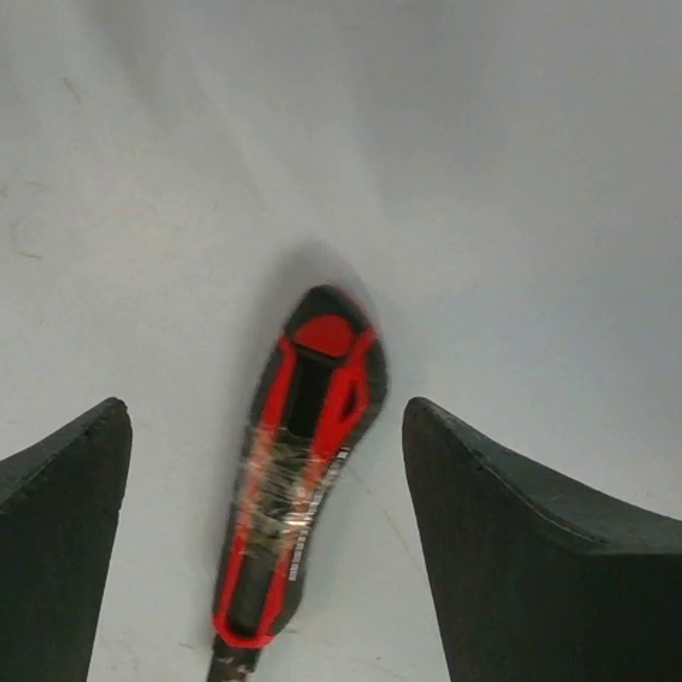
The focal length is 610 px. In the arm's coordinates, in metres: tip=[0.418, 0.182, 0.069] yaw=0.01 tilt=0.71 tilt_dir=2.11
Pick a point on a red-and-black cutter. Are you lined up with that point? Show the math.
Red-and-black cutter: at (321, 390)
Where the gripper would land if it went straight down: (322, 362)
Offset right in the picture ≈ 0.000 m
Offset up in the picture ≈ -0.009 m
Picture right, in the arm's axes = (cos(yaw), sin(yaw)) = (cos(0.01), sin(0.01)) = (1.000, 0.010)
Picture up, in the arm's axes = (-sin(yaw), cos(yaw)) = (-0.010, 1.000)
Move = offset right * picture right + offset up * picture up = 0.000 * (1.000, 0.010) + (-0.009) * (-0.010, 1.000) = (0.000, -0.009) m
New position = tip + move = (0.418, 0.182) + (0.000, -0.009) = (0.418, 0.173) m
Length of the move = sqrt(0.000^2 + (-0.009)^2) = 0.009 m
Lined up (within 0.02 m)? 0.009 < 0.02, so yes
